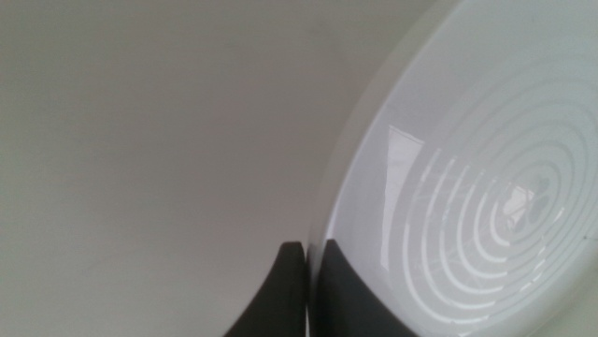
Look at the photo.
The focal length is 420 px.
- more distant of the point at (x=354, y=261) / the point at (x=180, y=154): the point at (x=180, y=154)
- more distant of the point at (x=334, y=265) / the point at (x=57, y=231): the point at (x=57, y=231)
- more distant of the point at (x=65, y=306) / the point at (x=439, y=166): the point at (x=65, y=306)
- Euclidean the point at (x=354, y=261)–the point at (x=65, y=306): 12.9 cm
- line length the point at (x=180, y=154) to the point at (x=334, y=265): 9.3 cm
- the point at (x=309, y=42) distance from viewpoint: 17.0 cm
